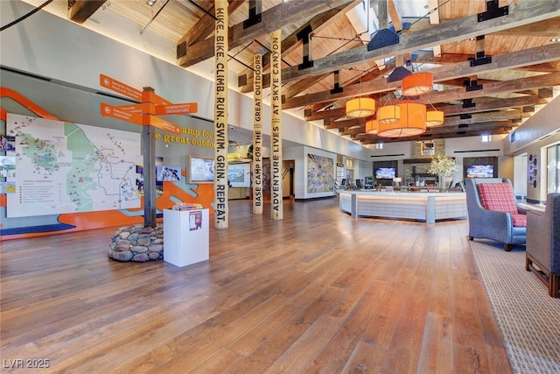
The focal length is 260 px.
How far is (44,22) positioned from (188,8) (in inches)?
110

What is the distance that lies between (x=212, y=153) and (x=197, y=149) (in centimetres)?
54

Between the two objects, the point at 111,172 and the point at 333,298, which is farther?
the point at 111,172

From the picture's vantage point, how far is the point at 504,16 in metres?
4.72

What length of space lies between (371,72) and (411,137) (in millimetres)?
9877

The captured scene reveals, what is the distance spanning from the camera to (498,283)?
2633mm

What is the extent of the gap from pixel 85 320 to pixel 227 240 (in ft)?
8.88

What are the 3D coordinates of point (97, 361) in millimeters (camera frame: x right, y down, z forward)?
(-1052, 1004, 1476)

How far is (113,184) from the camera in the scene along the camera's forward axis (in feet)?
19.8

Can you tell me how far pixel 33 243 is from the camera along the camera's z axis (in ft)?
14.4

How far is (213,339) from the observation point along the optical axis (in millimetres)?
1681

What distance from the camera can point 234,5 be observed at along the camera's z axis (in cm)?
596

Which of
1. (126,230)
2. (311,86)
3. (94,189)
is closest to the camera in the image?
(126,230)

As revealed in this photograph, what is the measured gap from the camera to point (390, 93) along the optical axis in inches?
464

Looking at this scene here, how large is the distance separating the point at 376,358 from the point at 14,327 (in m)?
2.48

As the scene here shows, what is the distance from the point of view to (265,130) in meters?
9.30

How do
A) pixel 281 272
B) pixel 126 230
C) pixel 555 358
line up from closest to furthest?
1. pixel 555 358
2. pixel 281 272
3. pixel 126 230

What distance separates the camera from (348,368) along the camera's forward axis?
1422 mm

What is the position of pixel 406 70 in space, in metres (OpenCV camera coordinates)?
(3.65, -3.36, 7.38)

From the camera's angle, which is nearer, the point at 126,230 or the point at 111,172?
the point at 126,230

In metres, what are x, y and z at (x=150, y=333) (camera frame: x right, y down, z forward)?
(-0.88, 1.00, 1.75)

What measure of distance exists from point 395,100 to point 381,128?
15.3 feet

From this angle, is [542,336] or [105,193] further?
[105,193]
